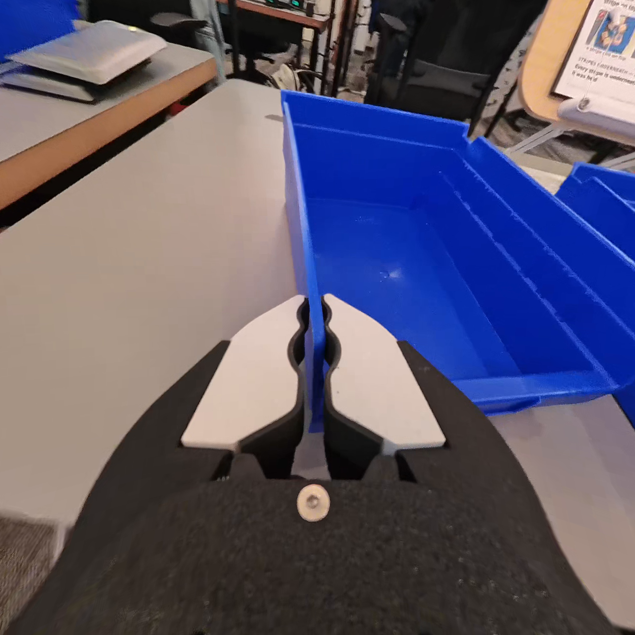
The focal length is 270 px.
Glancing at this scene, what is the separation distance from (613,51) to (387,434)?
533mm

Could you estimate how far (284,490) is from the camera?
51mm

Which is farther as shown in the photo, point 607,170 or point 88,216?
point 607,170

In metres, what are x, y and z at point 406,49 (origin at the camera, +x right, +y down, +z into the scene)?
(0.411, -1.234, 1.225)

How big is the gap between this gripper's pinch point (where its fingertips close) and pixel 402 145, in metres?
0.26

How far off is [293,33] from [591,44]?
2235mm

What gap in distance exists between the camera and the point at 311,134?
28.1 cm

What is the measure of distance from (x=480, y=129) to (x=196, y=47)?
3.52 m

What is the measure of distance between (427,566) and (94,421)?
0.19 metres

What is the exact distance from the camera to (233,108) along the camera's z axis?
48.0cm

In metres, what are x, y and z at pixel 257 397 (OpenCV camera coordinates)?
(-0.017, 0.022, 0.074)

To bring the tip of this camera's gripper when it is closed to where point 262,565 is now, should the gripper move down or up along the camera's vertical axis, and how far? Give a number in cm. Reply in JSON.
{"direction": "down", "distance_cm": 4.8}

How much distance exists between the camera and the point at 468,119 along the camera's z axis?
1441mm

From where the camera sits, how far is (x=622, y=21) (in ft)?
0.99

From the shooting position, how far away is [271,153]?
400mm

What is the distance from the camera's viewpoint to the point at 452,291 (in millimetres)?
274

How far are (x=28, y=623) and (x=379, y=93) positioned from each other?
183.0cm

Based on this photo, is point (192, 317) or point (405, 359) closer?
point (405, 359)

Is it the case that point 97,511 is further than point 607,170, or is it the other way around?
point 607,170

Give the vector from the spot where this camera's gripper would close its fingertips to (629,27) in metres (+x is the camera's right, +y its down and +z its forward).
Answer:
(0.356, -0.320, 0.160)

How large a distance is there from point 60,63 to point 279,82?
1.91 metres

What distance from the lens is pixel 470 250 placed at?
0.910ft

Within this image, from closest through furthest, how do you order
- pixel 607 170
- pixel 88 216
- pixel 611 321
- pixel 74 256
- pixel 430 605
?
pixel 430 605
pixel 611 321
pixel 74 256
pixel 88 216
pixel 607 170

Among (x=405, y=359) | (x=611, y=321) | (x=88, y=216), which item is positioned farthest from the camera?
(x=88, y=216)

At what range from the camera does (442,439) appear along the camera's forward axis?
6.4cm

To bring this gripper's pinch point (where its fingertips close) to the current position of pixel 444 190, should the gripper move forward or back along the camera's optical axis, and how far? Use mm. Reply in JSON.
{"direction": "forward", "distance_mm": 172}

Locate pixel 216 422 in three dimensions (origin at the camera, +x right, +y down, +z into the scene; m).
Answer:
(-0.026, 0.027, 0.068)
